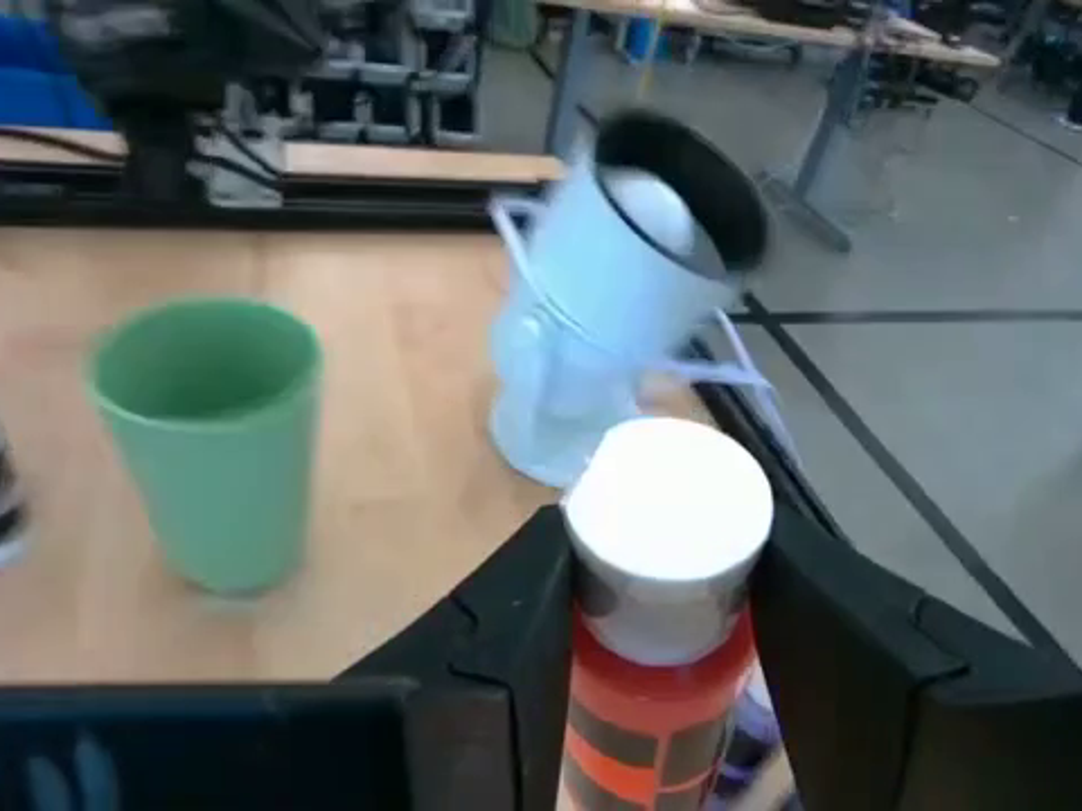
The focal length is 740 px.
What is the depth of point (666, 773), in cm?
11.0
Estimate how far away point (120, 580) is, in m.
0.34
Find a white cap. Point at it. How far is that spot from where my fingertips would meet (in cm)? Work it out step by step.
Where the fingertips would meet: at (657, 537), depth ≈ 10.9 cm
White cap: at (668, 498), depth ≈ 9.7 cm
Forward = object depth - fingertip depth = 9.7 - 10.9 = -1.2 cm
Right of the fingertips ≈ 0.0 cm
Down from the fingertips ≈ -0.7 cm
Distance = √(forward² + right² + down²) = √((-1.2)² + 0.0² + (-0.7)²) = 1.4 cm
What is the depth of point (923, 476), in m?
1.77
